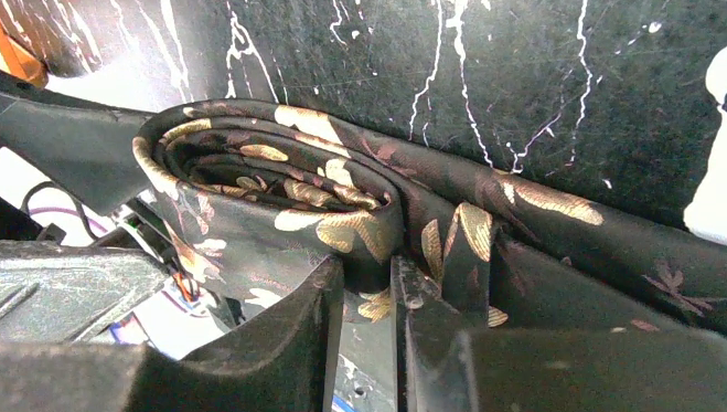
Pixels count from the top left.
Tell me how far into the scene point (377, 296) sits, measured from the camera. about 15.0 centimeters
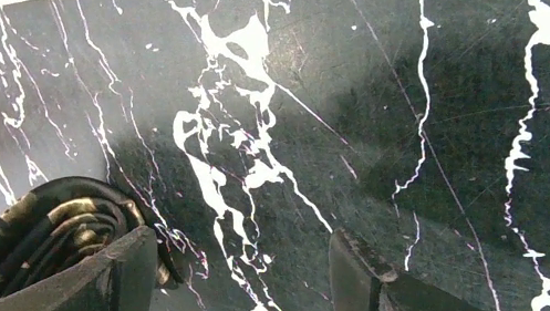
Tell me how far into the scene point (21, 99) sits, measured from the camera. about 26.2 centimeters
